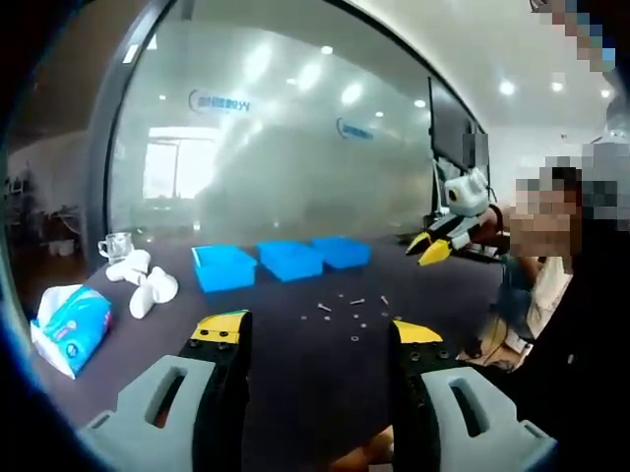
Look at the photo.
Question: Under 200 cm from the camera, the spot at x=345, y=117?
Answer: Yep.

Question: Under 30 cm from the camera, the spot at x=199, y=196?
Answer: Nope.

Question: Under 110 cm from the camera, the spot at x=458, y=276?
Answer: Yep.

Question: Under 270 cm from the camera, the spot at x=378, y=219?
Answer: Yep.

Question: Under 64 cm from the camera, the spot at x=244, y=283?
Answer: Yep.

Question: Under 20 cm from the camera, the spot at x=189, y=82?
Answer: Nope.

